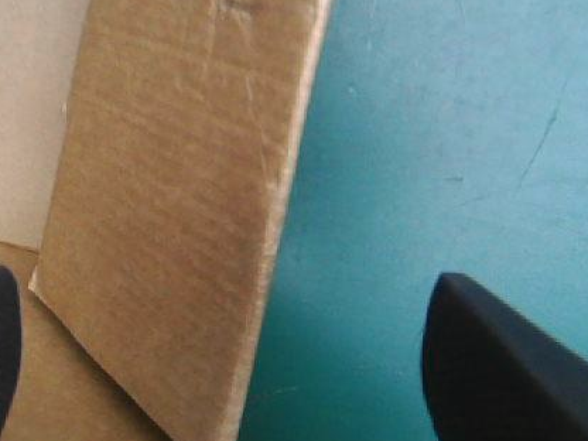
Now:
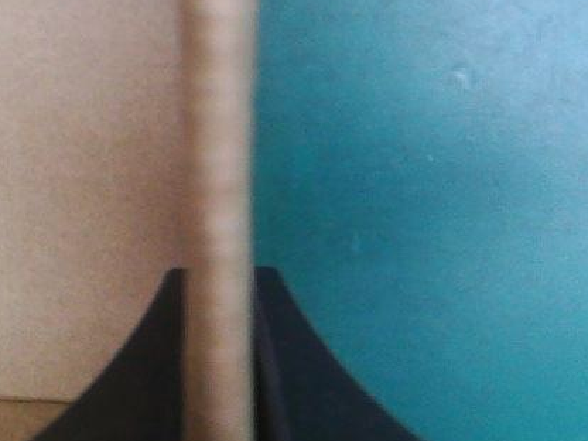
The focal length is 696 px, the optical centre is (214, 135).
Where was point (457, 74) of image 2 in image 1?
[350, 89]
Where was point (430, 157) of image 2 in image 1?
[337, 137]
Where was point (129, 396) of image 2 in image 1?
on the gripper
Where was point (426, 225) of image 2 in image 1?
[336, 177]
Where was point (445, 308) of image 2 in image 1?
[349, 228]
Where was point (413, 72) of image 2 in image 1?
[326, 88]
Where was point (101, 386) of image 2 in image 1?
on the gripper
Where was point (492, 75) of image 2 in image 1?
[369, 89]
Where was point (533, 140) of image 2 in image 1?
[393, 126]
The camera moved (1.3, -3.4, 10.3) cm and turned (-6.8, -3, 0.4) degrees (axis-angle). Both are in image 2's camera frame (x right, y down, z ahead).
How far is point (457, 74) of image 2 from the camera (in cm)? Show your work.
Match in image 1: (350, 89)
Lens distortion: small
Corrected for the turn = (350, 89) rotated by (6.8, 3, -0.4) degrees = (390, 3)
Shift in y = 3 - 74 = -71 px
Pixels from centre = 3 - 135 = -132 px
Depth = (focal length · move down - pixels from centre · move ahead) / shift = (696 · (-3.4) - (-132) · 10.3) / (-71) = (-2366.4 - (-1359.6)) / (-71) = -1006.8 / (-71) = 14.2 cm
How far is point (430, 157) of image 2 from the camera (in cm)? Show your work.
Match in image 1: (337, 137)
Lens distortion: small
Corrected for the turn = (337, 137) rotated by (6.8, 3, -0.4) degrees = (376, 53)
Shift in y = 53 - 157 = -104 px
Pixels from centre = 53 - 135 = -82 px
Depth = (focal length · move down - pixels from centre · move ahead) / shift = (696 · (-3.4) - (-82) · 10.3) / (-104) = (-2366.4 - (-844.6)) / (-104) = -1521.8 / (-104) = 14.6 cm
